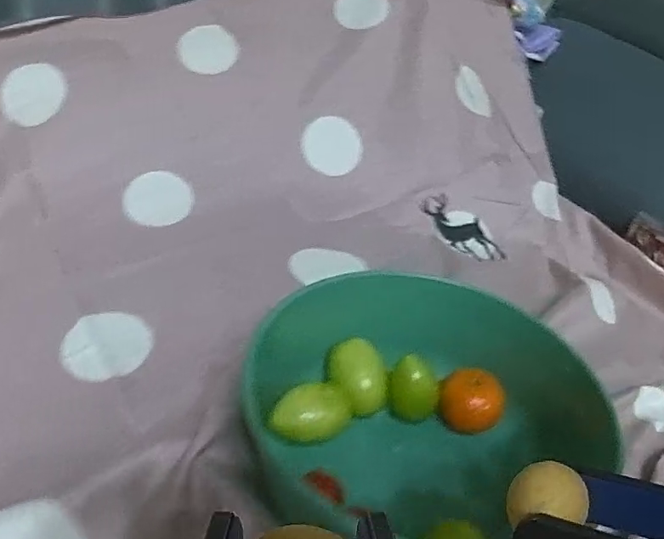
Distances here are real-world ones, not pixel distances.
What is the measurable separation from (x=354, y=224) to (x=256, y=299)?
0.174m

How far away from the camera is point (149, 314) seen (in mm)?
379

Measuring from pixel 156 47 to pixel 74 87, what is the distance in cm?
10.5

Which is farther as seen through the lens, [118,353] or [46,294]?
[46,294]

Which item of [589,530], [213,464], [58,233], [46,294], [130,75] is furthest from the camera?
[130,75]

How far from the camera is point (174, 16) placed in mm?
543

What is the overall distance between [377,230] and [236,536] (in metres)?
0.461

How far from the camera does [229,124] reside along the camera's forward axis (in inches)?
21.64

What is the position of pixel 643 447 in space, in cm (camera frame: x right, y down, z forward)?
(25.4, 12.8, 35.0)

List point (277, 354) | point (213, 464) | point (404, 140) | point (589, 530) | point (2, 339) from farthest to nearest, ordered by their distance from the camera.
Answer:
point (404, 140) → point (2, 339) → point (277, 354) → point (213, 464) → point (589, 530)

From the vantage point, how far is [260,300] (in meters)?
0.413

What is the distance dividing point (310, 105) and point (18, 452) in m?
0.466

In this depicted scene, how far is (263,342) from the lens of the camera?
0.266 metres

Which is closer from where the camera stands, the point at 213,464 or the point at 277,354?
the point at 213,464

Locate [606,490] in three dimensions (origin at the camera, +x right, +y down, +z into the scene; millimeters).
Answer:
(91, 66, 141)

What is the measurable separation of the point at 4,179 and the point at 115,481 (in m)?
0.353

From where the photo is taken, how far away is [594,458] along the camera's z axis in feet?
0.815

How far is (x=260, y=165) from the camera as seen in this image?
55.5cm

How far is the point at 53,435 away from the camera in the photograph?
0.892 feet

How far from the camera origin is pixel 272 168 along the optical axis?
0.559 metres

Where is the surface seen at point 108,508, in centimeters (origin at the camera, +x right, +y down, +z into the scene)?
(-11.2, 11.4, 22.2)

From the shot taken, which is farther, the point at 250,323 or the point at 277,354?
the point at 250,323

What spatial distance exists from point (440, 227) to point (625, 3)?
0.667 metres
